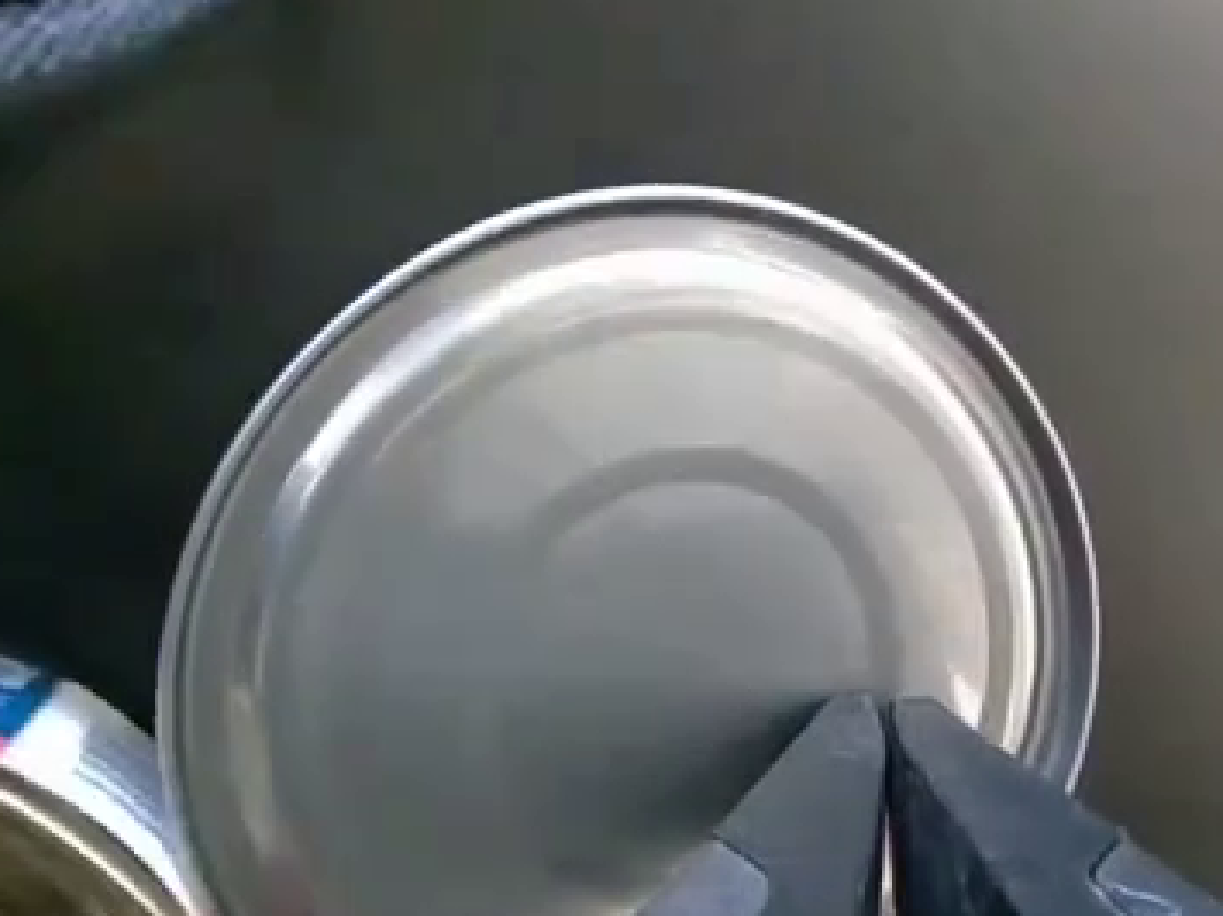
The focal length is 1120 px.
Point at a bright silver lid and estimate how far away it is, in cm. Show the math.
Location: (642, 490)
Opposite edges: (161, 726), (1035, 409)
Size in the image = √((1035 − 161)² + (726 − 409)²) = 930 px
Actual size ≈ 8.9 cm
Depth = focal length × actual size ÷ size in the image = 1120 × 8.9 ÷ 930 = 10.7 cm
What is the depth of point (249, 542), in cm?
9.9
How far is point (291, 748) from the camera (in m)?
0.100
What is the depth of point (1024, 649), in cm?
11.7
